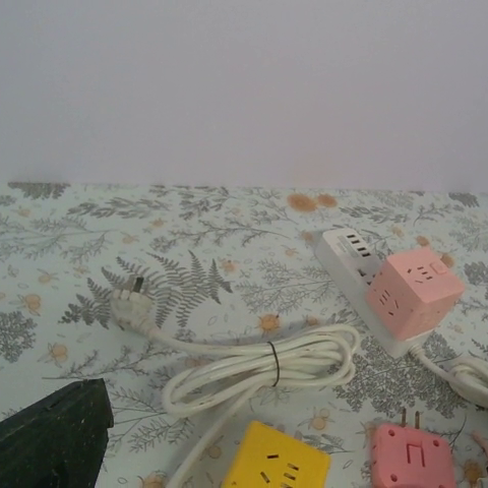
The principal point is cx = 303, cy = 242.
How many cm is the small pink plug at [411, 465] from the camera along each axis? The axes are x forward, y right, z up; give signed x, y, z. (34.6, 8.5, -17.6)
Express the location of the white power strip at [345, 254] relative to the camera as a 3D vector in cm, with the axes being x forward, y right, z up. (49.1, 4.6, -1.3)
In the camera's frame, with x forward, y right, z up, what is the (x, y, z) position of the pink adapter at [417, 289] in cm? (38.9, 10.0, -4.1)
